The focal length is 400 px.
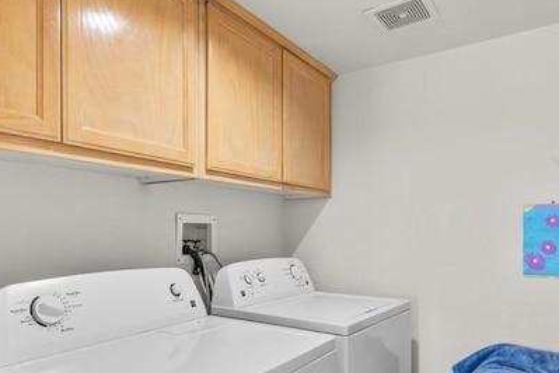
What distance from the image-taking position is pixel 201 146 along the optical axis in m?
1.55

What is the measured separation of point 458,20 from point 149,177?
5.04ft

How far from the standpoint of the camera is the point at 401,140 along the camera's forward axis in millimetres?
2289

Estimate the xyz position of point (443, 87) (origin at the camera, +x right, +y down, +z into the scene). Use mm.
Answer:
(868, -518, 2183)

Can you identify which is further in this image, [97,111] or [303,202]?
[303,202]

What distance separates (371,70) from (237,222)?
1176 millimetres

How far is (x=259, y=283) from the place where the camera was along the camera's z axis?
6.30 ft

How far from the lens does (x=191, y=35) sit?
1.53 metres

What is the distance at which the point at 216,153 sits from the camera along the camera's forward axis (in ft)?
5.27

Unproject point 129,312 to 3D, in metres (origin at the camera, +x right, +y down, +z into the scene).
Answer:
(-0.52, 0.43, 1.36)

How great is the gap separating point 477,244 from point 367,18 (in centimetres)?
122

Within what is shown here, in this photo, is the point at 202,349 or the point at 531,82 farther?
the point at 531,82

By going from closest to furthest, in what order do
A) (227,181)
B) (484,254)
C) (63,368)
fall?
(63,368) → (227,181) → (484,254)

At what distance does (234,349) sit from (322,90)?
167 cm

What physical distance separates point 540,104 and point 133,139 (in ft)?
5.99

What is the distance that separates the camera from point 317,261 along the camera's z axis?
2.51 meters

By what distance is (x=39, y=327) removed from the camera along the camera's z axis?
1135 millimetres

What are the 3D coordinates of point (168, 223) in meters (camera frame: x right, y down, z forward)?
(-0.51, 0.18, 1.85)

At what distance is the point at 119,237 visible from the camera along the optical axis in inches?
64.5

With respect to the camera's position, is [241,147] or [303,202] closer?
[241,147]

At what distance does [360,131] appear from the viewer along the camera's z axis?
2.42 metres

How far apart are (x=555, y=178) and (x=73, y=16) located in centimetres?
203

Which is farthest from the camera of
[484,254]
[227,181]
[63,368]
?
[484,254]
